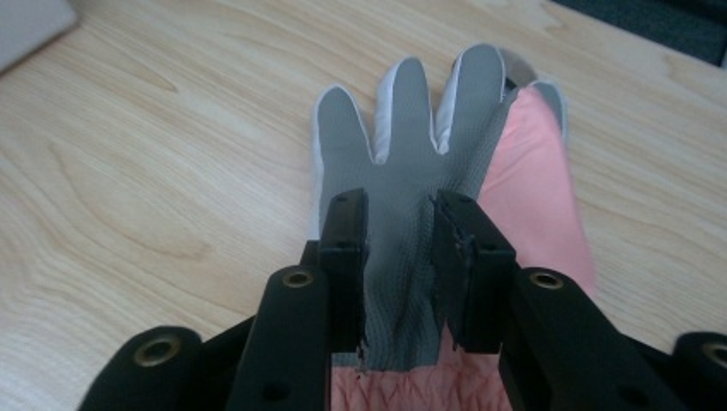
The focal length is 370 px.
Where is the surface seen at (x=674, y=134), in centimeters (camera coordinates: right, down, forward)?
(16.9, -3.8, 20.0)

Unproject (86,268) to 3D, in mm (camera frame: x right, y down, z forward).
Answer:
(-114, 26, 152)

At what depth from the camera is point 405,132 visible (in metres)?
0.159

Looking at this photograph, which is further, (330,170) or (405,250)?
(330,170)

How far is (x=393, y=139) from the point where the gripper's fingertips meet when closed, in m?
0.056

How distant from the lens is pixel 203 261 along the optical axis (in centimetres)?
15.6

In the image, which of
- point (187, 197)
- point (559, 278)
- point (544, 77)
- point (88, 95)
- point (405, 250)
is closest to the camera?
point (559, 278)

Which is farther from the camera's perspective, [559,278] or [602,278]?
[602,278]

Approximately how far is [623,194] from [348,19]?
18.0 centimetres

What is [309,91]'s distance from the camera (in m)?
0.200

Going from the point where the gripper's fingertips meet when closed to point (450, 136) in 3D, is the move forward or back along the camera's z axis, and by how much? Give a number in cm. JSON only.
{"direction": "forward", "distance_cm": 4.5}

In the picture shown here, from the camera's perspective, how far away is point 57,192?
166mm

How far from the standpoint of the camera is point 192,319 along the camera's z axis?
5.73 inches

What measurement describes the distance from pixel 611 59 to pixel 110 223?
0.936 ft

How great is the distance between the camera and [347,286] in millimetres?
77

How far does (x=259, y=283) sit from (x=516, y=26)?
21.6 centimetres

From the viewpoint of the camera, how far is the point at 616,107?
8.15 inches

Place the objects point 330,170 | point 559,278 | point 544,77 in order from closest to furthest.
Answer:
1. point 559,278
2. point 330,170
3. point 544,77

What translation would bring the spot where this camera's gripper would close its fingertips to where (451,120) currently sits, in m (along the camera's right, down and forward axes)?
(0.030, -0.043, 0.050)

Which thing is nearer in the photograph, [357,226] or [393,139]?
[357,226]

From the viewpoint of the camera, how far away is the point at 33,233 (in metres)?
0.157

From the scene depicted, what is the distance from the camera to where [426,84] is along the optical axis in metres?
0.176

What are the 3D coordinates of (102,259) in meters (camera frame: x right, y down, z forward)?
(-0.109, 0.023, 0.154)

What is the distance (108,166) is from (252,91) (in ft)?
0.256

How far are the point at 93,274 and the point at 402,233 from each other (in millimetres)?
131

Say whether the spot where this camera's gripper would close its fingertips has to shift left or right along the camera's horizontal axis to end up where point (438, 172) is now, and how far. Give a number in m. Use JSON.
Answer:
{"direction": "right", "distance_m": 0.021}

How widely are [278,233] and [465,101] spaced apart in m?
0.101
